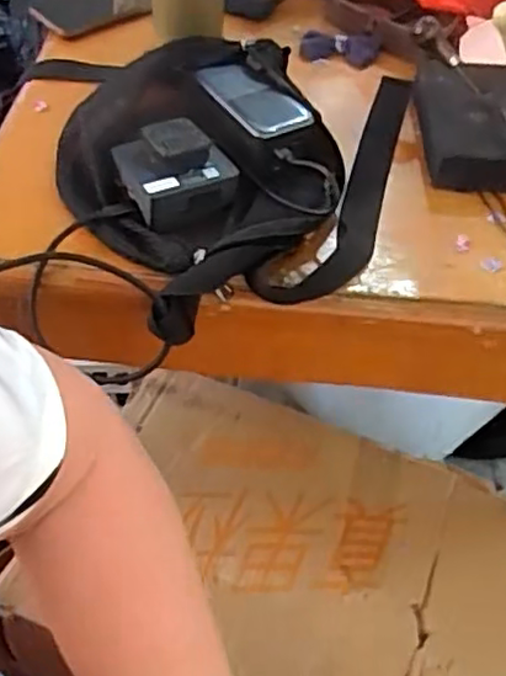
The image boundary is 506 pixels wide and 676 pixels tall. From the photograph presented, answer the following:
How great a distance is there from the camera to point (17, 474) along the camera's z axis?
0.971 ft

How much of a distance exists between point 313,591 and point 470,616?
0.139 m

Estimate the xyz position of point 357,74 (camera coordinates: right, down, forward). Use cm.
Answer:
(9.8, -25.1, 73.6)

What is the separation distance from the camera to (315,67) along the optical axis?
2.404ft

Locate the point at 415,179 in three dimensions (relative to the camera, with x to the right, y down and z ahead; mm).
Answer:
(132, -129, 631)

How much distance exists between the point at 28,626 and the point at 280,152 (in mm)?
465

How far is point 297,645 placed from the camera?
0.652 meters

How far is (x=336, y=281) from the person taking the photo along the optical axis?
0.536 metres

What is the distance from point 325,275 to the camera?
0.529 m

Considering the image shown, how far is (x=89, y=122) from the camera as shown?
0.606 meters

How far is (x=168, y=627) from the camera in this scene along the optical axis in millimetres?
335

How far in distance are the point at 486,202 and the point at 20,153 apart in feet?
1.263

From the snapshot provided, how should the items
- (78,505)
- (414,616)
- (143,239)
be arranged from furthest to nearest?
(414,616) → (143,239) → (78,505)

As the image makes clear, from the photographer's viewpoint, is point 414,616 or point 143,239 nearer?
point 143,239

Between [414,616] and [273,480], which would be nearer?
[414,616]

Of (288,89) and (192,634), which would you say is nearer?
(192,634)

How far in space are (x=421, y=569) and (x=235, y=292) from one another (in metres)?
0.334

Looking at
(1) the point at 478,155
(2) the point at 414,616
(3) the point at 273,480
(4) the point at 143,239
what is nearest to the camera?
(4) the point at 143,239

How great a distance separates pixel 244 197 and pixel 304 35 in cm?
27.5

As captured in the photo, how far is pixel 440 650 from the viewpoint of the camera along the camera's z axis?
0.650m

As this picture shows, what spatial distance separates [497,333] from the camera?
551 millimetres

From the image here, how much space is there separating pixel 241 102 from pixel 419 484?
0.407 meters

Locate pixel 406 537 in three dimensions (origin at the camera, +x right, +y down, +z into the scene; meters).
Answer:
(0.143, 0.188, 0.717)
